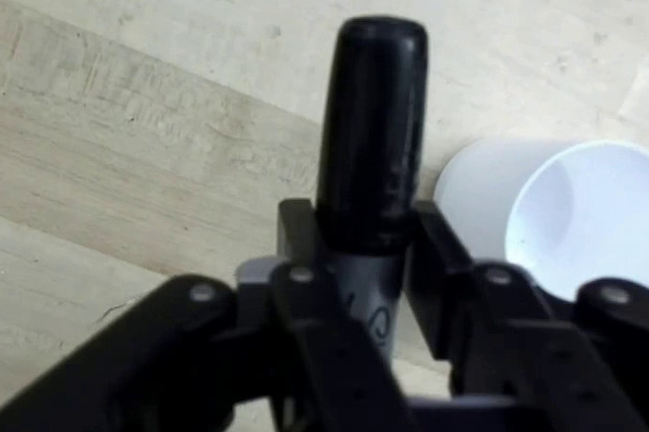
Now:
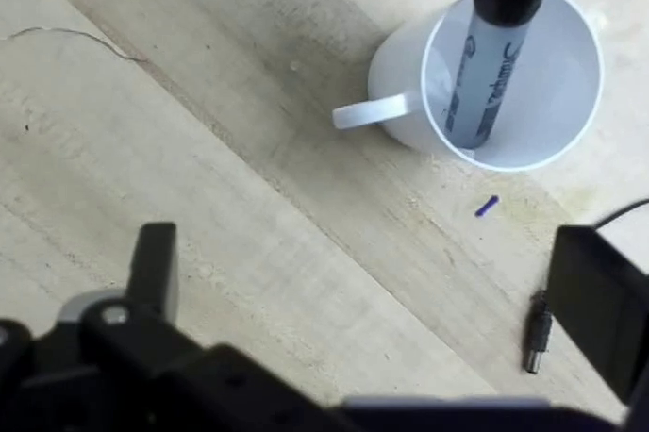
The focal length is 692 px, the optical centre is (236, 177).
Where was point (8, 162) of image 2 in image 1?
hidden
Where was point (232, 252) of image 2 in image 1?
hidden
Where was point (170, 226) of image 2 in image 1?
moved
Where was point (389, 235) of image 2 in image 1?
hidden
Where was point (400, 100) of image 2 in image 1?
hidden
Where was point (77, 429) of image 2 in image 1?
on the gripper
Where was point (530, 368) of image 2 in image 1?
out of view
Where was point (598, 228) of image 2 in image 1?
out of view
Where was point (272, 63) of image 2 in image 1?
hidden
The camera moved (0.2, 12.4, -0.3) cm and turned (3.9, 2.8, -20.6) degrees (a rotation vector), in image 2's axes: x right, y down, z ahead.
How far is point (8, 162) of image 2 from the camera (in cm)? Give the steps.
In image 1: hidden, so can't triangulate
Depth ≈ 32.6 cm
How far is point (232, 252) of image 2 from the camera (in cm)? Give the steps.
In image 1: hidden, so can't triangulate
Depth ≈ 34.2 cm
